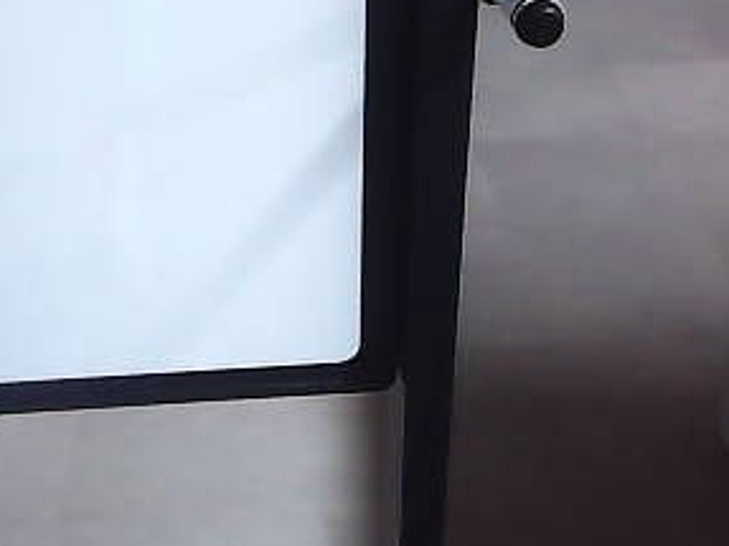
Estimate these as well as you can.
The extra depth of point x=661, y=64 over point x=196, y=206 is 201.1 centimeters.
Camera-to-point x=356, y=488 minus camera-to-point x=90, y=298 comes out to 101.2 centimeters.
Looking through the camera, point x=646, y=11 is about 268.6 centimeters away.
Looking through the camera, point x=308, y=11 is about 40.6 centimeters away.
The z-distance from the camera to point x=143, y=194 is 43.8 centimeters.
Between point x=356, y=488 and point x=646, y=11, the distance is 162.8 centimeters.
